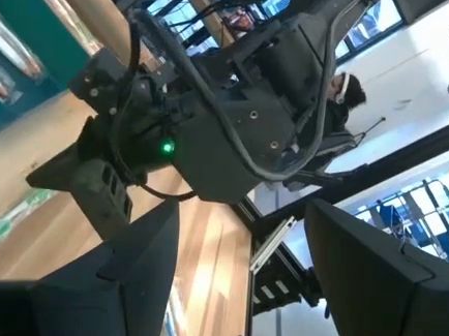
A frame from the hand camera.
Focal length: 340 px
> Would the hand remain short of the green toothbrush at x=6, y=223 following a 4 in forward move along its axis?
yes
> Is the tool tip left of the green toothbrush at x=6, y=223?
no
